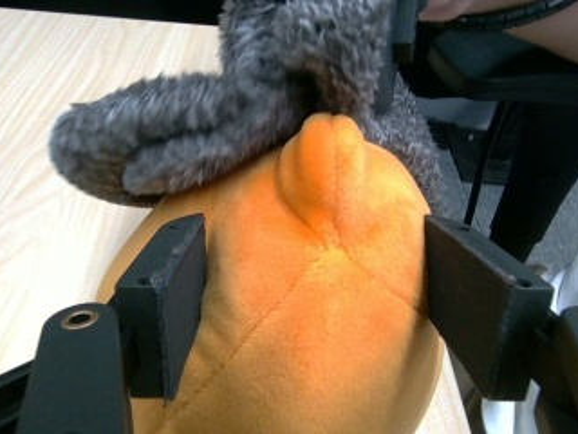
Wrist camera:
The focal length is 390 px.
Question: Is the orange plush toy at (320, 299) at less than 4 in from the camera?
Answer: yes

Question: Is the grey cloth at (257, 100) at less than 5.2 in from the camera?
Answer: yes

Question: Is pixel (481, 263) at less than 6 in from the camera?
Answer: yes

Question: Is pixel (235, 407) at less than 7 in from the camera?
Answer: yes

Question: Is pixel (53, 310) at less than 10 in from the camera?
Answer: yes

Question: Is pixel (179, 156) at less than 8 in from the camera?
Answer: yes

